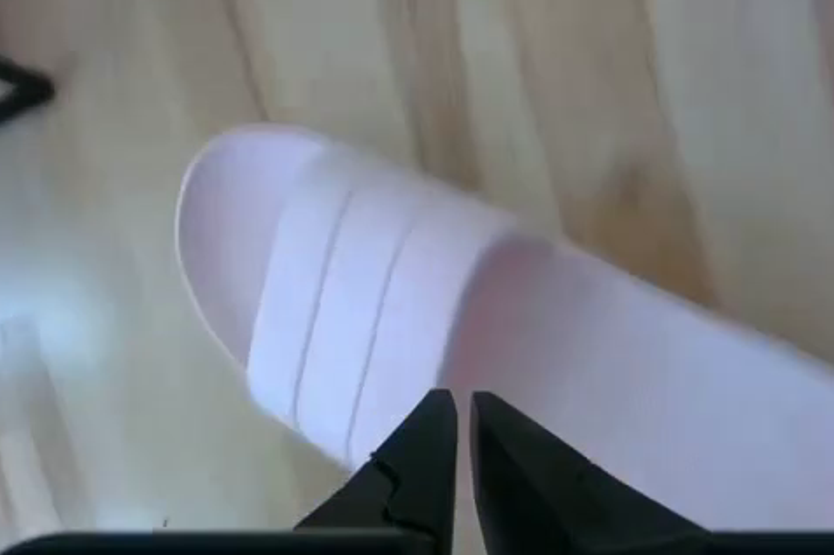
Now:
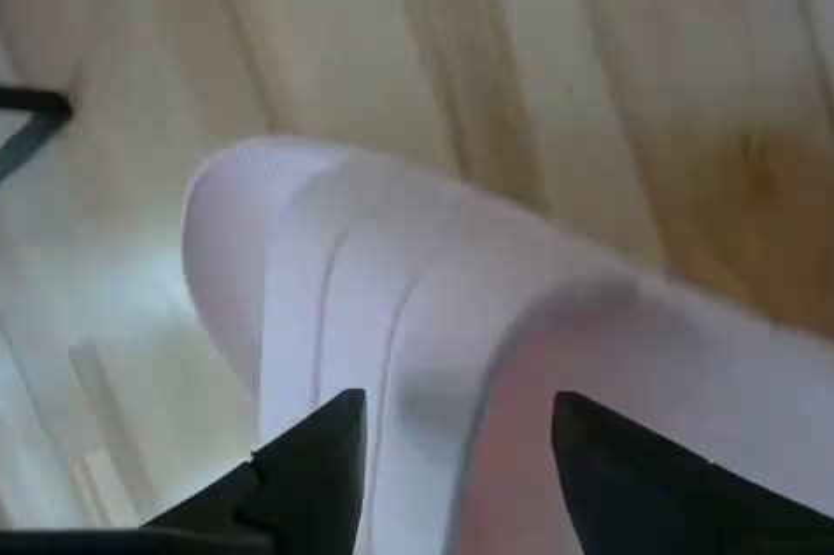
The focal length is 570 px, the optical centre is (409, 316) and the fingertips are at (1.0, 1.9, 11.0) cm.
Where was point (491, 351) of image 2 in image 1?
[456, 296]
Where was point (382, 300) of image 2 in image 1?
[381, 253]
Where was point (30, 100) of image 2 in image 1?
[9, 71]
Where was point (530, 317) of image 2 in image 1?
[480, 267]
